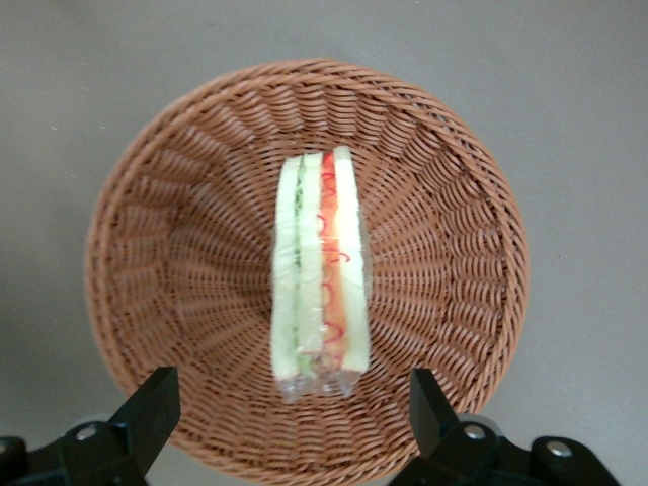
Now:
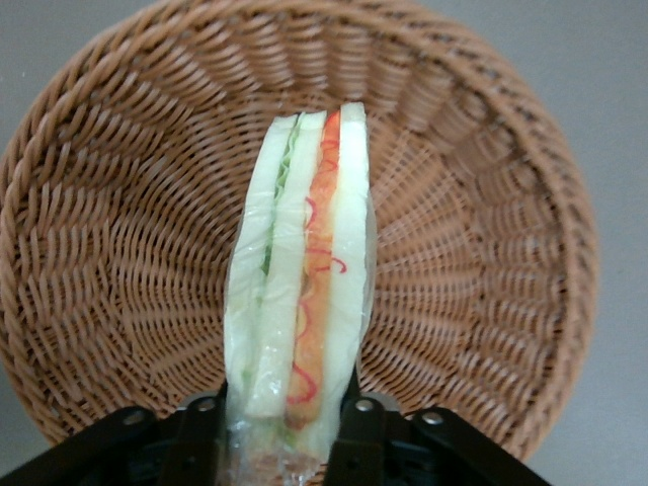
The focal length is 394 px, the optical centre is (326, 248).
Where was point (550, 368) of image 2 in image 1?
[500, 326]
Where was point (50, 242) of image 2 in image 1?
[129, 249]
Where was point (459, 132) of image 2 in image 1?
[424, 157]
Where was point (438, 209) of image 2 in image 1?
[414, 213]
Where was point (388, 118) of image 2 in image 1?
[373, 149]
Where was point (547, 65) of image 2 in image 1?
[489, 105]
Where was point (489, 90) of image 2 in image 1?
[441, 129]
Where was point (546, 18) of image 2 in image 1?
[485, 72]
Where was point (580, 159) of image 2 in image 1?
[520, 172]
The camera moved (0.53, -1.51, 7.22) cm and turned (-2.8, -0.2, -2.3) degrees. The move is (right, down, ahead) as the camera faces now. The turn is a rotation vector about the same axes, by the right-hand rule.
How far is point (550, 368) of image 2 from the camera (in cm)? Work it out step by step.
Match in image 1: (500, 326)
Lens distortion: small
With the camera's turn undone = (500, 326) rotated by (2.8, 0.2, 2.3) degrees = (497, 313)
Shift in y = 313 − 368 = -55 px
Pixels from centre = 313 − 248 = 65 px
Depth = (focal length × move down − pixels from centre × move ahead) / shift = (394 × (-1.51) − 65 × 7.22) / (-55) = (-594.94 − 469.3) / (-55) = -1064.24 / (-55) = 19.3 cm
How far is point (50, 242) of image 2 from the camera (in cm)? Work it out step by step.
Match in image 1: (129, 249)
Lens distortion: small
With the camera's turn undone = (129, 249) rotated by (2.8, 0.2, 2.3) degrees = (131, 222)
Shift in x = 131 − 50 = 81 px
Pixels from centre = 131 − 326 = -195 px
Depth = (focal length × move right − pixels from centre × move ahead) / shift = (394 × 0.53 − (-195) × 7.22) / 81 = (208.82 − (-1407.9)) / 81 = 1616.72 / 81 = 20.0 cm
